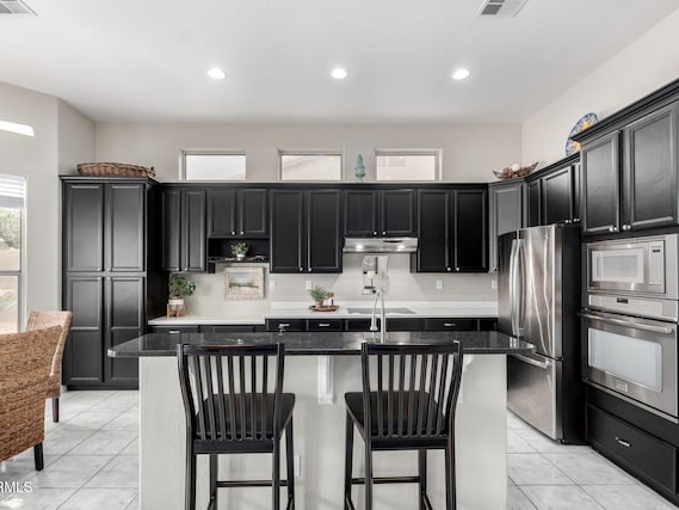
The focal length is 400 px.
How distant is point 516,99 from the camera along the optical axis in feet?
14.6

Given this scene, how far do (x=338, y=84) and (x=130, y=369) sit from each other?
3.77 meters

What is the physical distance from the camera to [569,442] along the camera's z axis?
329cm

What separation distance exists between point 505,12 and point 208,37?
2.23 metres

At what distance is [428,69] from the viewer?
3.75 metres

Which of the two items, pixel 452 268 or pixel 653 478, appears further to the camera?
pixel 452 268

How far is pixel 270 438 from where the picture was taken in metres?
1.79

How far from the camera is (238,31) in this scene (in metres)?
3.09

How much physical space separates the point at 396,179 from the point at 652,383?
3369 millimetres

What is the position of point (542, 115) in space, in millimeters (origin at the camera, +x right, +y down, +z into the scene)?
(2351, -1620, 4726)

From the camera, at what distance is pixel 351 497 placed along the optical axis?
2.22 meters

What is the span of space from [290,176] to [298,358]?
3334mm

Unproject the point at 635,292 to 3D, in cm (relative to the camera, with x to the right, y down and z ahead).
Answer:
(193, 24, 267)

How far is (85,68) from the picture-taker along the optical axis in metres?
3.65

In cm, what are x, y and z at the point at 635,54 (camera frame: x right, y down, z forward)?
(242, -164, 336)

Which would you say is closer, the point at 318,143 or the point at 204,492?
the point at 204,492

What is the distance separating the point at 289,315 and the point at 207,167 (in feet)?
7.35

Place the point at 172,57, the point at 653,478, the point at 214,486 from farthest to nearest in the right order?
1. the point at 172,57
2. the point at 653,478
3. the point at 214,486

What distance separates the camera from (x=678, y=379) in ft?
7.81

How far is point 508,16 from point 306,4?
146 cm

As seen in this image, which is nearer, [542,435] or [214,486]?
[214,486]

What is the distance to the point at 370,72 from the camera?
148 inches

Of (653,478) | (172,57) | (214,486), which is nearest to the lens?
(214,486)
